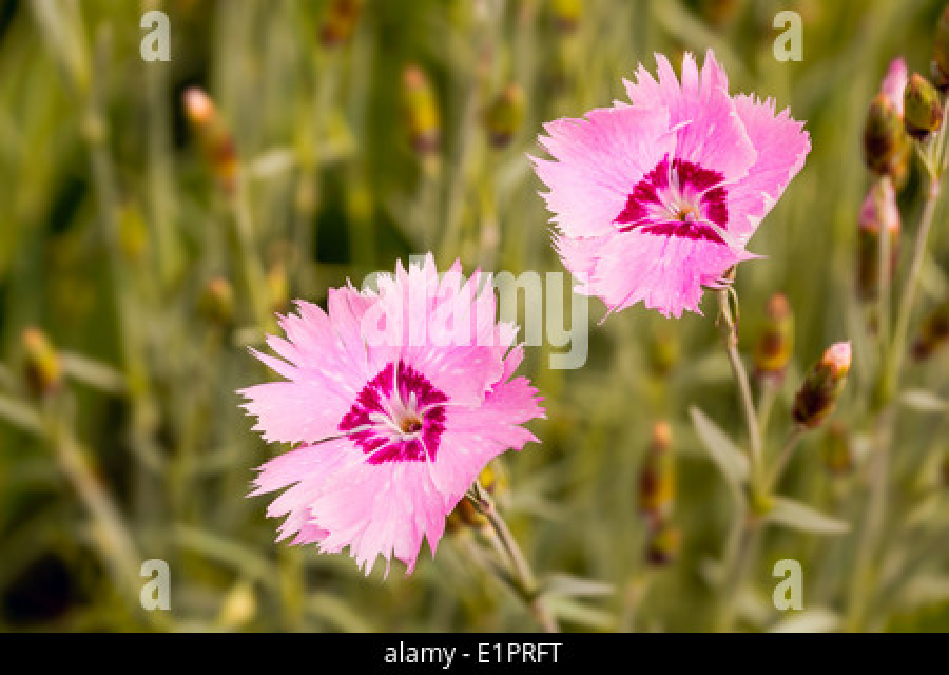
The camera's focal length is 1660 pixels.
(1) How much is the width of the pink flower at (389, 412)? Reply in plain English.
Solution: The pink flower at (389, 412) is approximately 0.035 m in width.
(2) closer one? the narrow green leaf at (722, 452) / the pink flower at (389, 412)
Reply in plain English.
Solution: For the narrow green leaf at (722, 452) versus the pink flower at (389, 412), closer to the camera is the pink flower.
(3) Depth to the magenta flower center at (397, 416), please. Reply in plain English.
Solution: The magenta flower center at (397, 416) appears at a camera distance of 0.184 m.
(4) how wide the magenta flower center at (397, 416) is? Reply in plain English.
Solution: The magenta flower center at (397, 416) is approximately 0.011 m in width.
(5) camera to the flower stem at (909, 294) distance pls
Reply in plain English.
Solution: The flower stem at (909, 294) is at a depth of 0.208 m.
